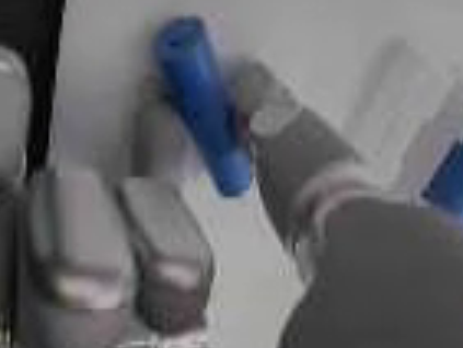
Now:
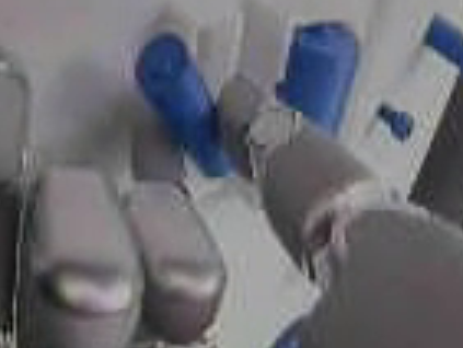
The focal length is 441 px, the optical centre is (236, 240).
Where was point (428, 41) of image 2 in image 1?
out of view
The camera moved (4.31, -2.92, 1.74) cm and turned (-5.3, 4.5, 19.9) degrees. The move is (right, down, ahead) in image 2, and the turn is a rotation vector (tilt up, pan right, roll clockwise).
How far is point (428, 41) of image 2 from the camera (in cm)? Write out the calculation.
Same point in image 1: out of view, so can't triangulate
Depth by eye ≈ 22.5 cm
